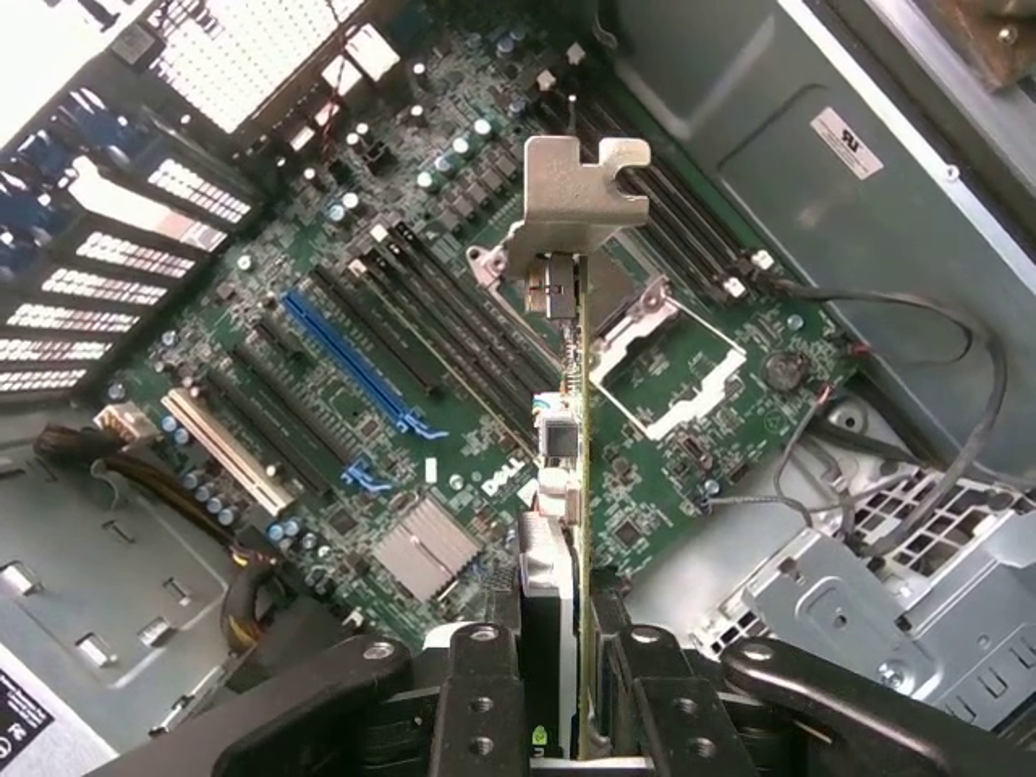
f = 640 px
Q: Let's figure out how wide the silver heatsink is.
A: The true width of the silver heatsink is 4.4 cm.
